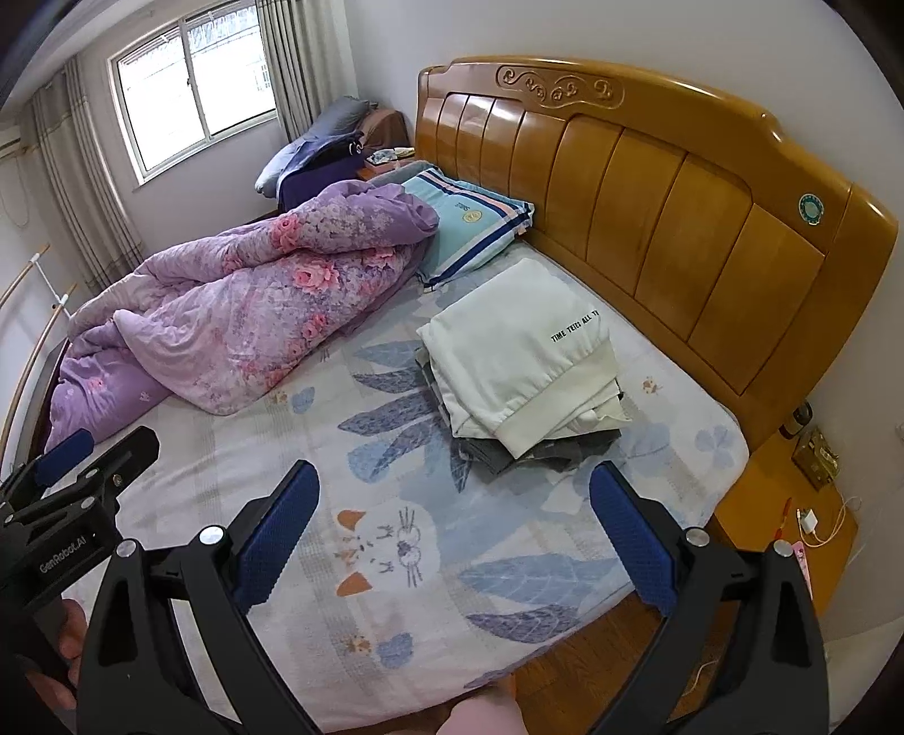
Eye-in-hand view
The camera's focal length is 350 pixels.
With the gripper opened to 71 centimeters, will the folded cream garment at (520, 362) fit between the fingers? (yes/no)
Yes

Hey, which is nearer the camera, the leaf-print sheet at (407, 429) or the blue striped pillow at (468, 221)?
The leaf-print sheet

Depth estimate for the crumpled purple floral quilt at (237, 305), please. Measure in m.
0.760 meters

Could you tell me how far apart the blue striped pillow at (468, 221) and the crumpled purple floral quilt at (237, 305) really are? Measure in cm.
65.2 centimeters

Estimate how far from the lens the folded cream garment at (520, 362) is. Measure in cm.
55.8 centimeters

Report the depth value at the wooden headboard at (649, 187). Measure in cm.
52.2 centimeters

